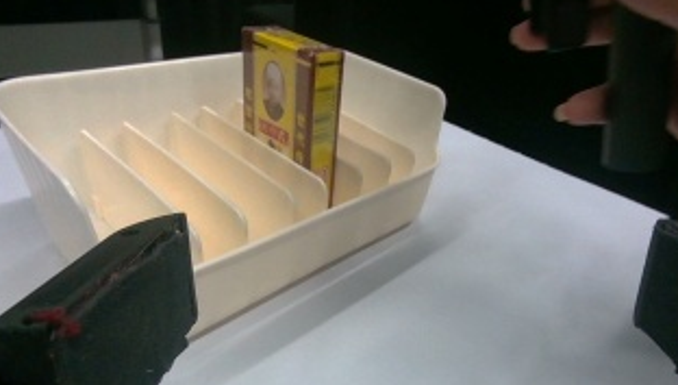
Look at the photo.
The 3D distance between the box at x=292, y=105 and the point at x=218, y=153 comes to 2.1 in.
Of the point at x=64, y=46 and the tray at x=346, y=229, the camera is farther from the point at x=64, y=46.
The box at x=292, y=105 sits 10.3 in from the camera.
A string stretched from the tray at x=346, y=229 to the point at x=64, y=46 would measure 68.0 in.
Looking at the point at x=379, y=70 and the point at x=618, y=166, what sits nearer the lens is the point at x=618, y=166.
